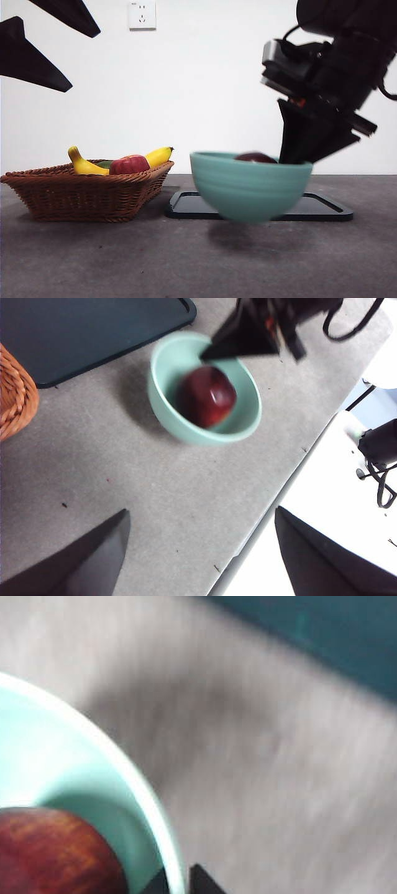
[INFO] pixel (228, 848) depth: 7.2 inches
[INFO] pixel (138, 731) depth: 7.7 inches
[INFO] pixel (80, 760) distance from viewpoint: 6.4 inches
